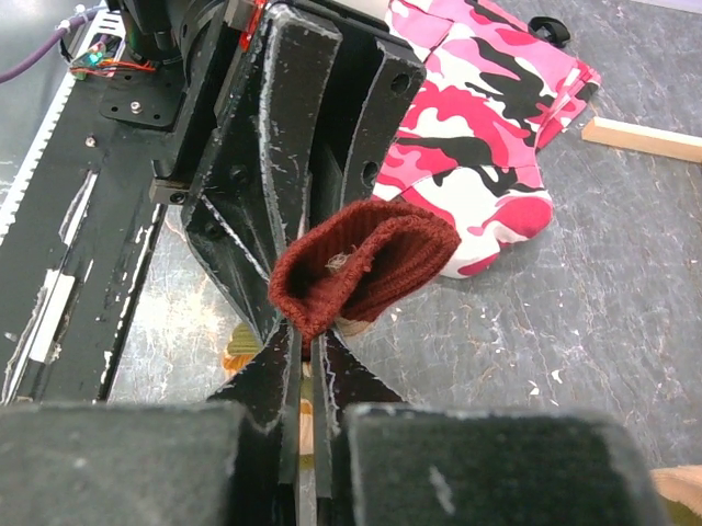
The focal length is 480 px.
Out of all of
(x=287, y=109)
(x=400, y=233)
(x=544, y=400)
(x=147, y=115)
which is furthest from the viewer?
(x=147, y=115)

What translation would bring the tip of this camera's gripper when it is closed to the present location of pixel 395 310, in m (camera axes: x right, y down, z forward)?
(0.050, 0.023, 0.256)

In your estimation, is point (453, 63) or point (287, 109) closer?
point (287, 109)

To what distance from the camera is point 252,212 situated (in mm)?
165

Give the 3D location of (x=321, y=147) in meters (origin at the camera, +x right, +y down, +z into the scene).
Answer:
(-0.011, -0.045, 0.183)

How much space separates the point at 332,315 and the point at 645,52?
25.70 inches

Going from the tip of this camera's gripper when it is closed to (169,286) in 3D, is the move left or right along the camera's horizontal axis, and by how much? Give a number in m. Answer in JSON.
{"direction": "left", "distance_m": 0.136}

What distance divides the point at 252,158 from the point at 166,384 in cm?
25.0

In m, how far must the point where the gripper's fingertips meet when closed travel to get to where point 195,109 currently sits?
0.09

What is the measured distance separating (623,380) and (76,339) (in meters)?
0.45

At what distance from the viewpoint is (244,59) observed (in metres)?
0.14

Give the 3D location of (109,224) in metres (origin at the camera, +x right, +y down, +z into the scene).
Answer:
(-0.207, -0.033, 0.389)

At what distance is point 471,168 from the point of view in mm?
442

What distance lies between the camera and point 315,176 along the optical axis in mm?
186

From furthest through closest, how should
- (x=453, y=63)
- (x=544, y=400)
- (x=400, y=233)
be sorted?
1. (x=453, y=63)
2. (x=544, y=400)
3. (x=400, y=233)

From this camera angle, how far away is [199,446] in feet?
0.10

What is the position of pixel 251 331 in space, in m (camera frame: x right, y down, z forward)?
(-0.036, 0.025, 0.170)

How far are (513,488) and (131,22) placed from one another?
19.72 inches

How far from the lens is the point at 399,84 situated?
169mm

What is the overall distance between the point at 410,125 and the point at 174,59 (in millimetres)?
238

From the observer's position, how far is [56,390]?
33.2 centimetres

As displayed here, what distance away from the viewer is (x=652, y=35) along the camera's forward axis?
0.61 meters

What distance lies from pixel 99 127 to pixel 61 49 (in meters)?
0.11

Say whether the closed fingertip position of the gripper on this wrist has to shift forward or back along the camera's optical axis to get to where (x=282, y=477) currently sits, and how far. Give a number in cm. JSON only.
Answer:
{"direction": "back", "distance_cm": 9.7}

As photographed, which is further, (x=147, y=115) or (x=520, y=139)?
(x=520, y=139)

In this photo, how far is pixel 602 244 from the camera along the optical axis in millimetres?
469

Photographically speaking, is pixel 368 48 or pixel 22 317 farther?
pixel 22 317
